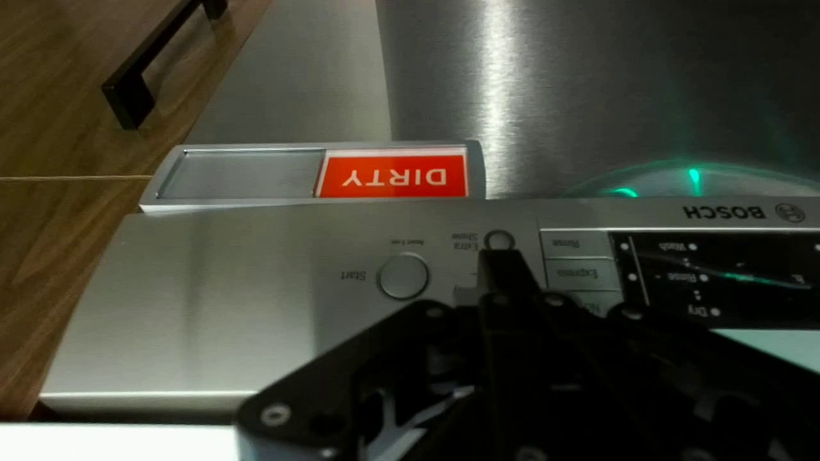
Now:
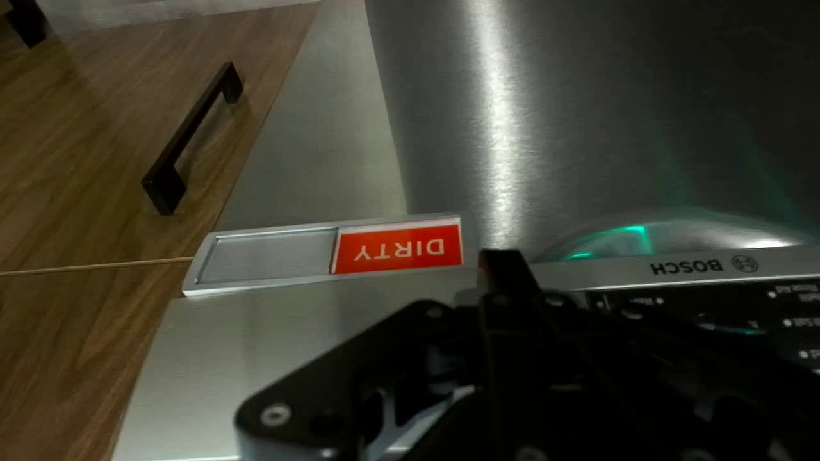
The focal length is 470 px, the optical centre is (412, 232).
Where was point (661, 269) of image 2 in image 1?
[695, 212]
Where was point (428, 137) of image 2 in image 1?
[433, 64]
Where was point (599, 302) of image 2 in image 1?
[624, 244]
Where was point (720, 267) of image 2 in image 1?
[762, 215]
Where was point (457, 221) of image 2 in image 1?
[462, 152]
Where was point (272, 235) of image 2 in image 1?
[249, 153]
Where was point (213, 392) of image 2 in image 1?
[168, 318]
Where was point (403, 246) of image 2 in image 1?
[400, 173]
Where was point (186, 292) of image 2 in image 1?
[144, 207]
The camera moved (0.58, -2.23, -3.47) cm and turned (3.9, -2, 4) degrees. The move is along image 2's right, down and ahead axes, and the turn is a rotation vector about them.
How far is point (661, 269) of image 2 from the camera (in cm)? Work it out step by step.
Match in image 1: (695, 212)
Lens distortion: small
With the camera's turn undone = (695, 212) rotated by (-3.9, 2, -4) degrees = (716, 223)
Shift in x = 716 - 661 = 55 px
Pixels from centre = 716 - 412 = 304 px
Depth = (focal length · move right - pixels from centre · move ahead) / shift = (470 · 0.58 - 304 · (-3.47)) / 55 = (272.6 - (-1054.88)) / 55 = 1327.48 / 55 = 24.1 cm
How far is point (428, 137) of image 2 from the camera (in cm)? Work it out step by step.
Match in image 1: (433, 64)
Lens distortion: small
With the camera's turn undone = (433, 64) rotated by (-3.9, 2, -4) degrees = (438, 97)
Shift in y = 97 - 137 = -40 px
Pixels from centre = 97 - 232 = -135 px
Depth = (focal length · move down - pixels from centre · move ahead) / shift = (470 · (-2.23) - (-135) · (-3.47)) / (-40) = (-1048.1 - 468.45) / (-40) = -1516.55 / (-40) = 37.9 cm
